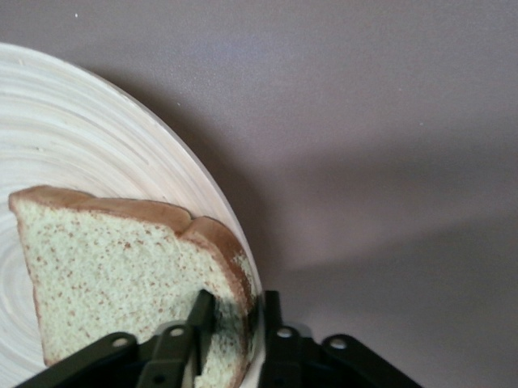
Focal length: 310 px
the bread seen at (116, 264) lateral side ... left
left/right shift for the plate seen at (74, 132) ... 7.8 cm left
